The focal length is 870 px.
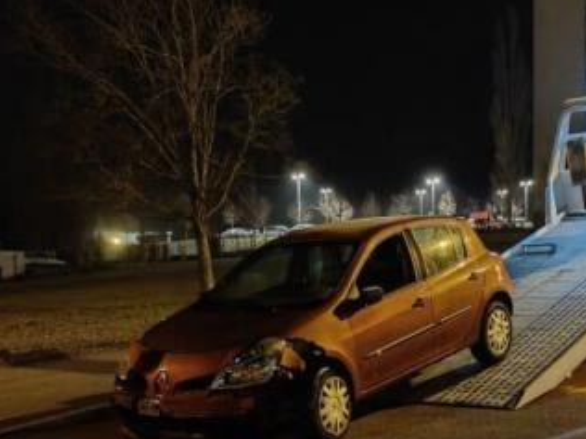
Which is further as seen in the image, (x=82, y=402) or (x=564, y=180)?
(x=564, y=180)

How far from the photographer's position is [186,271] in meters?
38.8

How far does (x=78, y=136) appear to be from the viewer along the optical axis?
570 inches

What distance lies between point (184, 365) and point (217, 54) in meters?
8.80

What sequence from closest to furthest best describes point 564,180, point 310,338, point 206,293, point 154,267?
point 310,338 < point 206,293 < point 564,180 < point 154,267

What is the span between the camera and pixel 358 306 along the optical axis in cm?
725

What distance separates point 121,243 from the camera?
2670 inches

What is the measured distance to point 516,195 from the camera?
60.5 meters

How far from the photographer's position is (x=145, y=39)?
14.5 m

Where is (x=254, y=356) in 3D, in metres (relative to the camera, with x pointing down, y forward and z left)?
(1.02, 6.56, 0.27)

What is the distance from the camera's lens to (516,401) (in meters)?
7.58

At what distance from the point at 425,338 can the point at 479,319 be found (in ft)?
3.19

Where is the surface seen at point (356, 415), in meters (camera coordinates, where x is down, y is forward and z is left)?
(1.77, 7.82, -0.58)

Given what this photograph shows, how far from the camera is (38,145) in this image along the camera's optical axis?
17.9 metres

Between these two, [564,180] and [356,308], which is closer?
[356,308]

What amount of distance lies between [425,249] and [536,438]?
2259 millimetres

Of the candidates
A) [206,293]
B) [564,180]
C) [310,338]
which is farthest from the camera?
[564,180]

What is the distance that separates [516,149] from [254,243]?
18969 mm

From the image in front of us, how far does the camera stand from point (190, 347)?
6.80 metres

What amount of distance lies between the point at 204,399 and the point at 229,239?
54.7 m

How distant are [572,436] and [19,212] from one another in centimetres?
6561

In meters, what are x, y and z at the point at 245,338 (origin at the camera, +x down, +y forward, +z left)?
(0.90, 6.71, 0.35)

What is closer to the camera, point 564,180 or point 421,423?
point 421,423
